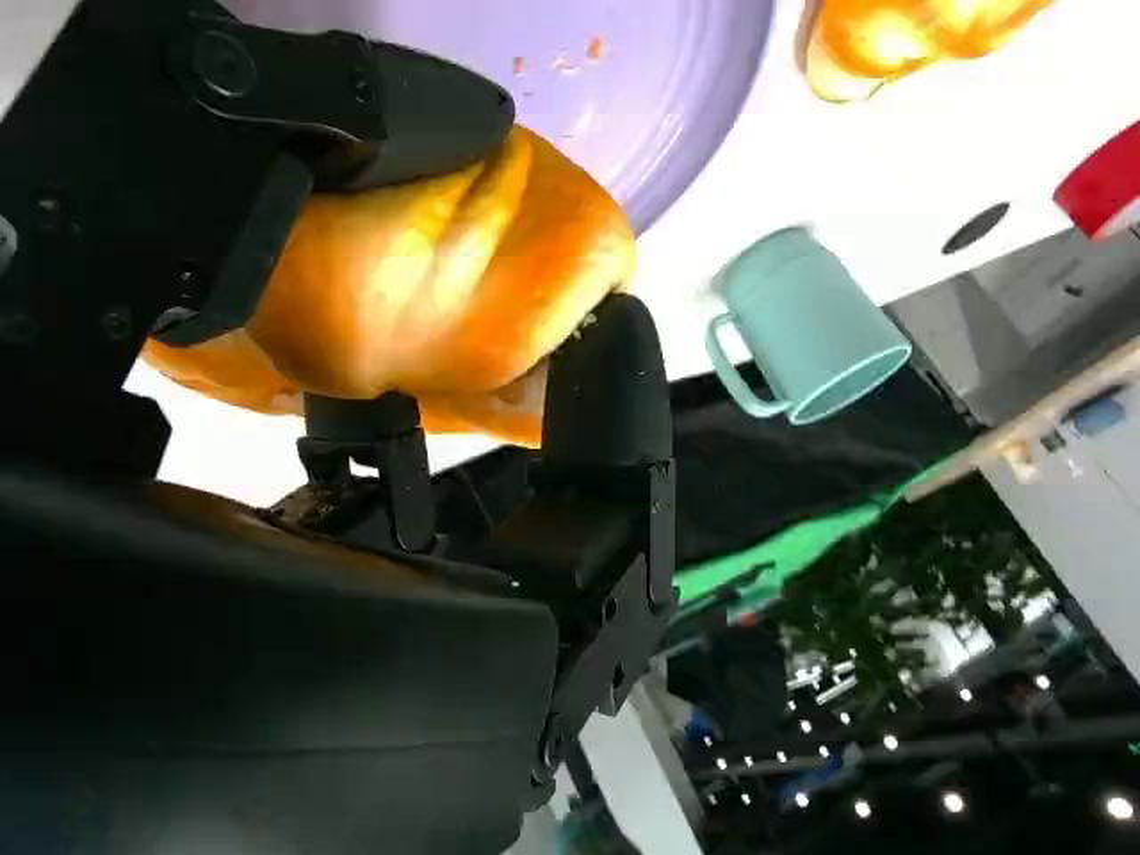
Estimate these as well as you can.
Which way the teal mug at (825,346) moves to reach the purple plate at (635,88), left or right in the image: left.
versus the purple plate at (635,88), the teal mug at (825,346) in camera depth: farther
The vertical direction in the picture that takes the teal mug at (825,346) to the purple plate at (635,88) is up.
